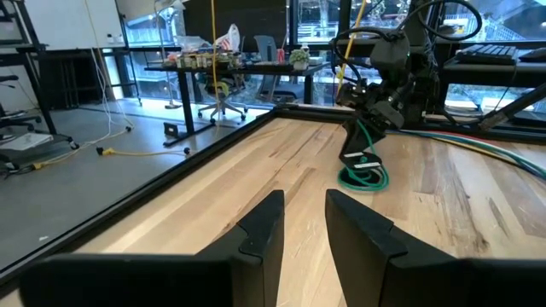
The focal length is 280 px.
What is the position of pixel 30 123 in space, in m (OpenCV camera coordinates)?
(-2.947, -0.395, 3.279)

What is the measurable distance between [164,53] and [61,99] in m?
1.744

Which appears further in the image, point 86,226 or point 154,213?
point 154,213

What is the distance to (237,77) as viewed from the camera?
336.1cm

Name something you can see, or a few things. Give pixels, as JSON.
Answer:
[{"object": "green cord", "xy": [363, 176]}]

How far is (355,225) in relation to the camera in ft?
0.240

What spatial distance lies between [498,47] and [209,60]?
1.930m

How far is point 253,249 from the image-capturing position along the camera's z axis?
0.200 ft

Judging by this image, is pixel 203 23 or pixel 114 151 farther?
pixel 203 23

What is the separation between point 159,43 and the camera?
435.2 cm

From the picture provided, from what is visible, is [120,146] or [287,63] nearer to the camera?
[287,63]

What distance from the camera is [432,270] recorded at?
0.043 m

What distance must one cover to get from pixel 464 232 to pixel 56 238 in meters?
0.500

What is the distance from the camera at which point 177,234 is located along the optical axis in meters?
0.352

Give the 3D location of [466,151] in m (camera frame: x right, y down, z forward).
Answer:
(0.394, -0.010, 0.566)

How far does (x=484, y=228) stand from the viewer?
34.7 centimetres

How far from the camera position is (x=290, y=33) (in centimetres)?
332.5

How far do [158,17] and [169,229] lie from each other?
4544 mm
